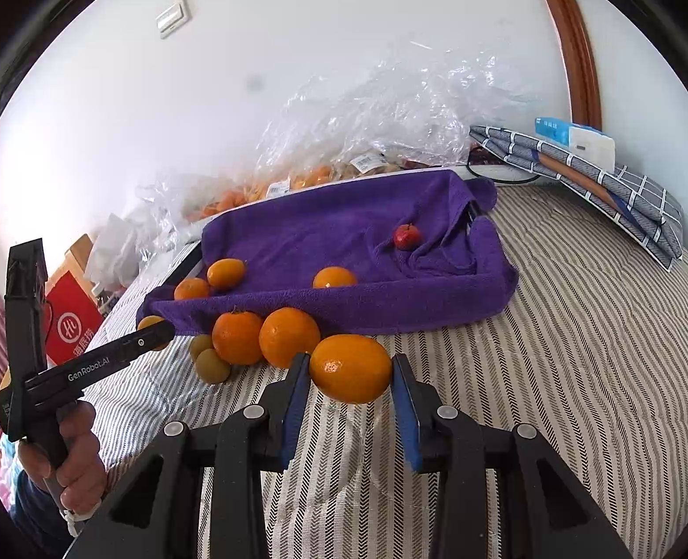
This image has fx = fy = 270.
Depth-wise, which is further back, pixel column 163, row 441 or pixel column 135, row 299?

pixel column 135, row 299

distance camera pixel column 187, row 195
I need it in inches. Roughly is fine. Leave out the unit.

16

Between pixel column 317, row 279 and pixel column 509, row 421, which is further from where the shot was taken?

pixel column 317, row 279

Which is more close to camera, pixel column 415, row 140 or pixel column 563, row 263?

pixel column 563, row 263

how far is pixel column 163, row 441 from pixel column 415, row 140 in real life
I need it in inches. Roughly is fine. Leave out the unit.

16

